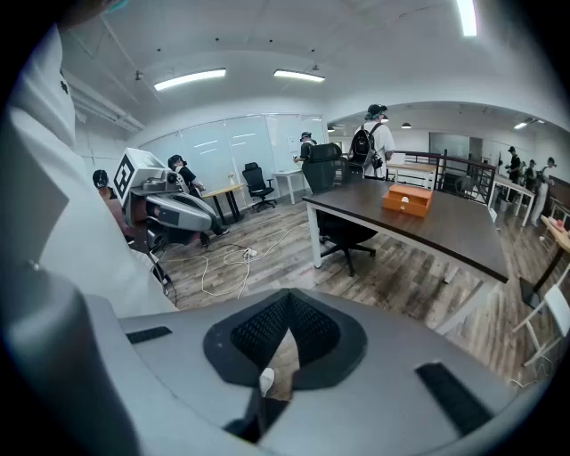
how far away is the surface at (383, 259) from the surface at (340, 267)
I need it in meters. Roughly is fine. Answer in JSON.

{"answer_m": 0.50}

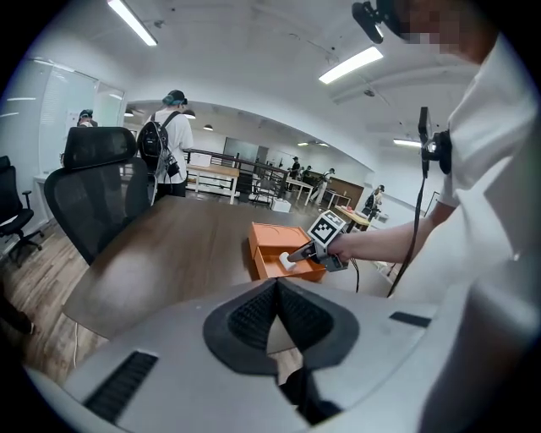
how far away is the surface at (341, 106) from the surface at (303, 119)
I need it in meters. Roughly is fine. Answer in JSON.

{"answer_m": 1.26}

